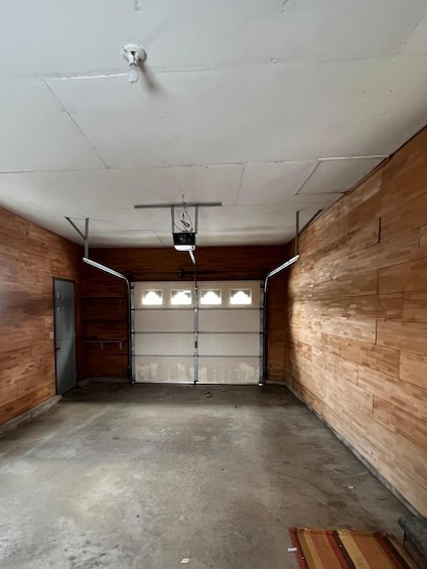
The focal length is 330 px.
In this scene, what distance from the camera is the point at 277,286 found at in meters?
7.08

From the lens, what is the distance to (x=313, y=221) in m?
5.12

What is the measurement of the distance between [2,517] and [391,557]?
265cm

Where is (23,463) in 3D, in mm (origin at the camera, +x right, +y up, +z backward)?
(-1924, -1824, -2907)

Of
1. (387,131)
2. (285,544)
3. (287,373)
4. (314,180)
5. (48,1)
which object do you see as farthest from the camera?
(287,373)

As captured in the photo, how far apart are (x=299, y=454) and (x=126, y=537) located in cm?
207

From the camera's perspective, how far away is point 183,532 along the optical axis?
202 centimetres

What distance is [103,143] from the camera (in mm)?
2646

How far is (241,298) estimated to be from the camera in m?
7.10

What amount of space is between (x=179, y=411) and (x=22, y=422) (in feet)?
7.43

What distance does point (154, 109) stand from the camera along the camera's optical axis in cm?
225

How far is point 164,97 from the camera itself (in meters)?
2.13

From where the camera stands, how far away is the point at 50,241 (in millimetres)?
5408

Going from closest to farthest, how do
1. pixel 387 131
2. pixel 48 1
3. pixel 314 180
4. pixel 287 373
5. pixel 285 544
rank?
1. pixel 48 1
2. pixel 285 544
3. pixel 387 131
4. pixel 314 180
5. pixel 287 373

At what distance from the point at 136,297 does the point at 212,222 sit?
2.82 m

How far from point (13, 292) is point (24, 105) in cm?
287

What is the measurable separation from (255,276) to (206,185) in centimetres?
372

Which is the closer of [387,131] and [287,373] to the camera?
[387,131]

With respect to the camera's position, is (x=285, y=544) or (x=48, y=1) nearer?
(x=48, y=1)

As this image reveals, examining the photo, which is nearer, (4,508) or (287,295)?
(4,508)

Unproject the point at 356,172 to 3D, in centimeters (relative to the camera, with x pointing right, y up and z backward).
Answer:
(131, 100, -344)

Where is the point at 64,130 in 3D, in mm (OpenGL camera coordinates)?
(-1081, 1077, -2433)

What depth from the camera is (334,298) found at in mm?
4156
